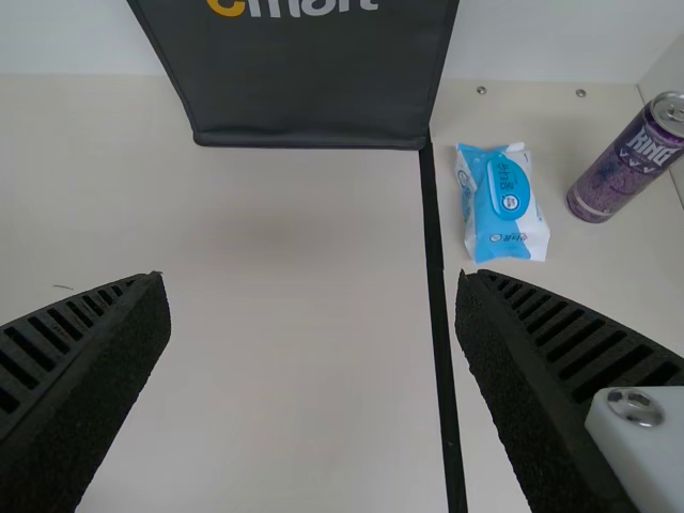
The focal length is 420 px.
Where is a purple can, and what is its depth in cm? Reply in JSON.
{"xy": [625, 167], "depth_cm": 41.1}
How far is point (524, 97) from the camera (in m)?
0.579
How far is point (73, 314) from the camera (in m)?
0.088
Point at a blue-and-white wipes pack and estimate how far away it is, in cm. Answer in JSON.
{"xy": [504, 203], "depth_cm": 44.3}
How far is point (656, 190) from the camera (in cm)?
51.9
